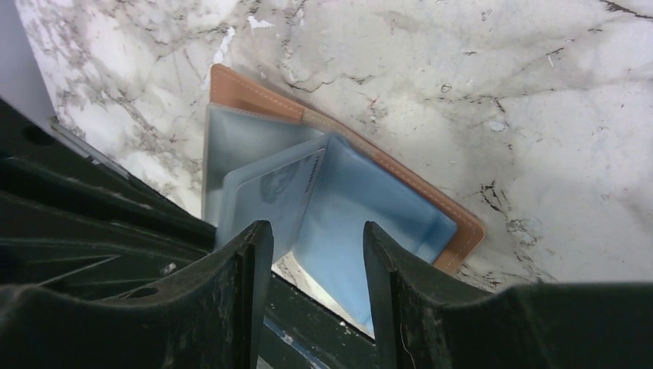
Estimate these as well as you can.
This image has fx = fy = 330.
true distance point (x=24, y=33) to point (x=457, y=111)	0.64 metres
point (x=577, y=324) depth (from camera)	0.03 metres
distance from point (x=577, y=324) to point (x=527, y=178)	0.10 metres
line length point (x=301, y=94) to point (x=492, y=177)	0.10 metres
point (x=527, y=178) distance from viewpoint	0.12 metres
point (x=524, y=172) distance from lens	0.12 metres
